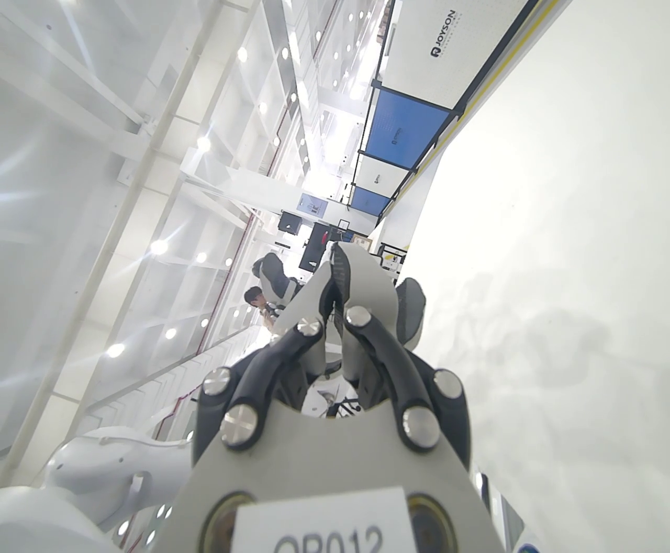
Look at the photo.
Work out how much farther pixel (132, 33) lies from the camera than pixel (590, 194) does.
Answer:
242 centimeters
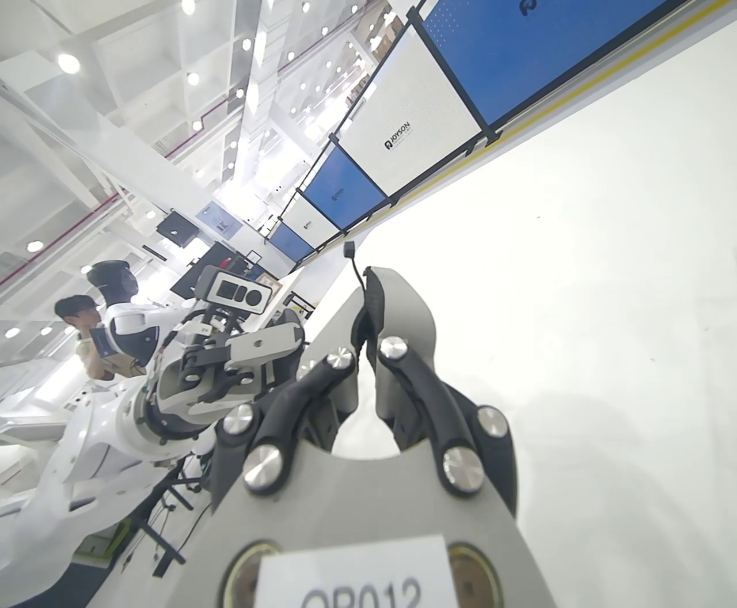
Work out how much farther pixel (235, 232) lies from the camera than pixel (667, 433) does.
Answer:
304 centimeters
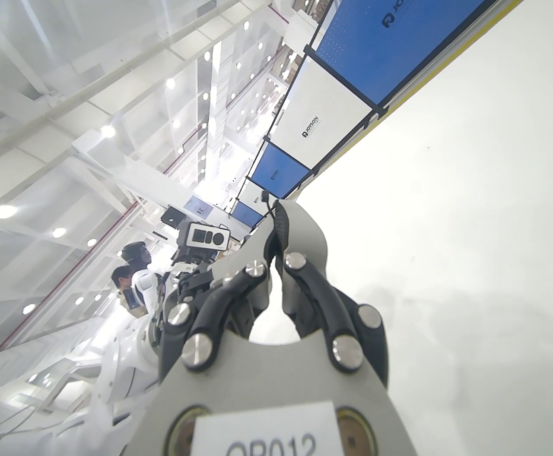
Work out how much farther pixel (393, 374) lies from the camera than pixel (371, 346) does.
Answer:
10 centimeters
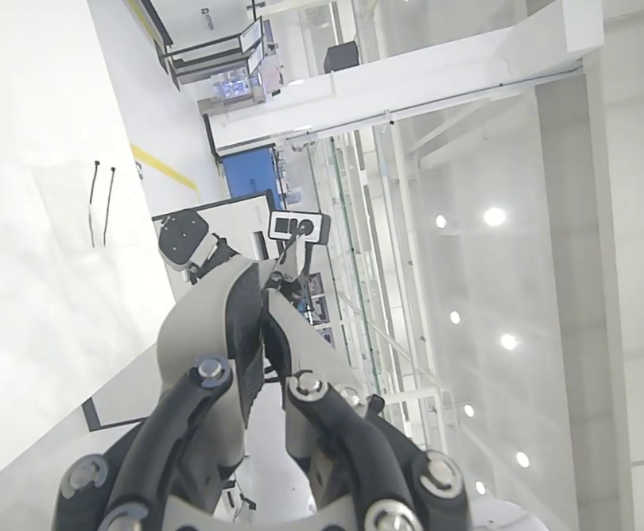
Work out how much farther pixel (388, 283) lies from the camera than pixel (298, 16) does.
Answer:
83 centimeters
